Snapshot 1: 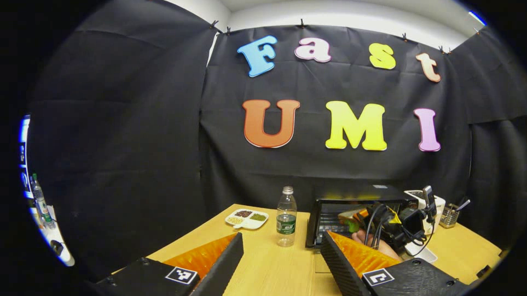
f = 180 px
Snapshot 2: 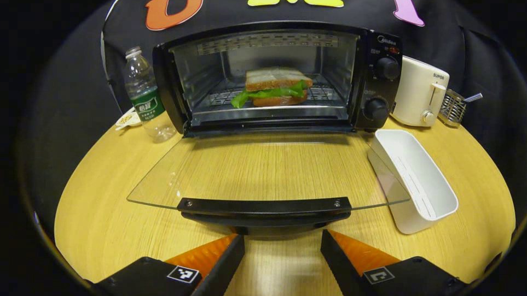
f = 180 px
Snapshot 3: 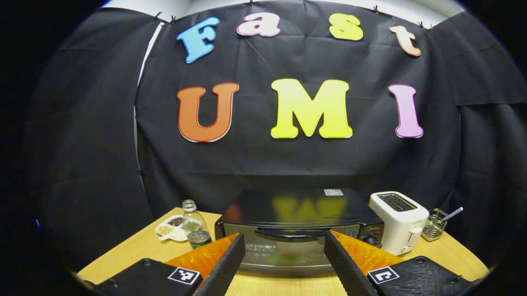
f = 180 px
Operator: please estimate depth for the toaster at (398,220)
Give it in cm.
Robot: 27.8
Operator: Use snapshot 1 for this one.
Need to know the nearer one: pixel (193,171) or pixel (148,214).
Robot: pixel (148,214)
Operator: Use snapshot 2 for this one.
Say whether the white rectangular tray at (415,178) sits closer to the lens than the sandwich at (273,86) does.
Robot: yes
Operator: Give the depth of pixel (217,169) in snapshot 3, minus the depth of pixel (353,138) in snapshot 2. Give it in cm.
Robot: 50.9
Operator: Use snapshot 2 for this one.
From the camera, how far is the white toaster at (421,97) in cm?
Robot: 20.7
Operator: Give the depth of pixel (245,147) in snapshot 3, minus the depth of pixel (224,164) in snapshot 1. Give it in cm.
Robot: -20.3
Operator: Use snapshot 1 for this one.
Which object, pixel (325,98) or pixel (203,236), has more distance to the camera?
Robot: pixel (325,98)
